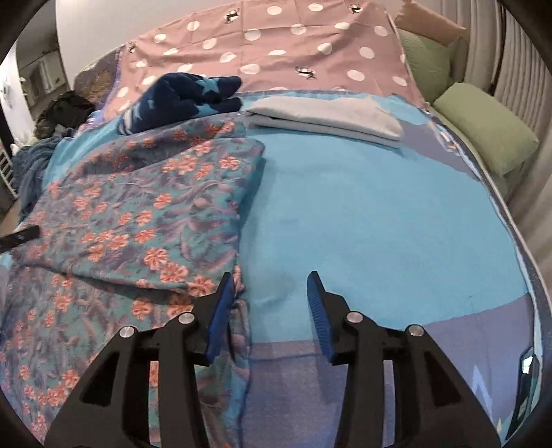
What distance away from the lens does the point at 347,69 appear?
24.68 inches

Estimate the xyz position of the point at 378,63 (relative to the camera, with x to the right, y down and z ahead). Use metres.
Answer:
(0.446, -0.681, 0.624)

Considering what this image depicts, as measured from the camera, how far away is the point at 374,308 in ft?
0.378

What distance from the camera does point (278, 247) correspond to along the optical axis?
0.479ft

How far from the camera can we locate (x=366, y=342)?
6.2 cm

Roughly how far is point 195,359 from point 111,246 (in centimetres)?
13.9

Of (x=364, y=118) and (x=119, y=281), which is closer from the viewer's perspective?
(x=119, y=281)

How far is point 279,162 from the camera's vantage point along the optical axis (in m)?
0.208

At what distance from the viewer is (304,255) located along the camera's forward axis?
0.463 feet

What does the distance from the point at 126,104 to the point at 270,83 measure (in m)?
0.665

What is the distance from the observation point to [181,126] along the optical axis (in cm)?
20.6

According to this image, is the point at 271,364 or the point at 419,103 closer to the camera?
the point at 271,364

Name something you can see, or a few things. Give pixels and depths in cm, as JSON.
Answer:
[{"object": "folded pale cloth", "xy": [328, 116], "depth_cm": 24.6}, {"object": "bed cover", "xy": [379, 224], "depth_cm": 15.9}]

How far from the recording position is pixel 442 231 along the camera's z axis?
0.159 meters

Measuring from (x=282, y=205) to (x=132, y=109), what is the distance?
453 millimetres

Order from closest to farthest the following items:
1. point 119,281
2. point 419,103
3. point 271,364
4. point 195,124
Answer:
point 271,364, point 119,281, point 195,124, point 419,103

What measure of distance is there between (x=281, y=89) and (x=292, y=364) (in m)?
0.688

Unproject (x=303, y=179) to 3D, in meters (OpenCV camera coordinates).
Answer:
(0.027, -0.041, 0.191)
